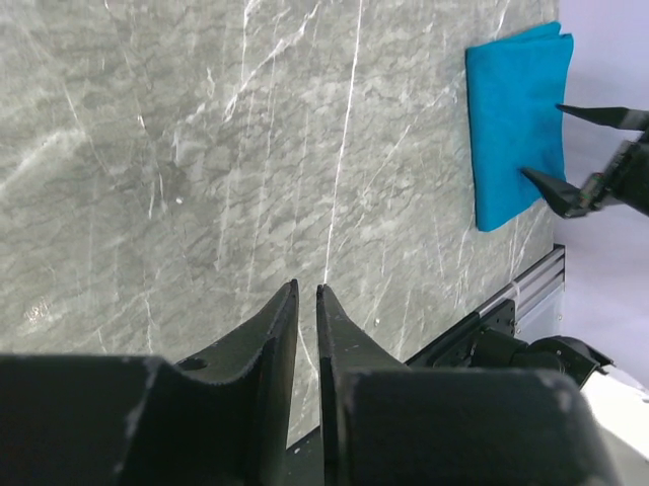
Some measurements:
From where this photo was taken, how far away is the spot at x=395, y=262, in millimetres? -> 428 mm.
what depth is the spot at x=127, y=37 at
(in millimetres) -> 240 mm.
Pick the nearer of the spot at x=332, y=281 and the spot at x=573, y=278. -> The spot at x=332, y=281.
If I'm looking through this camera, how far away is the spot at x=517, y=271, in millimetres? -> 611 mm.
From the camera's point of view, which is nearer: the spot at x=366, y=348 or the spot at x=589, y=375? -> The spot at x=366, y=348.
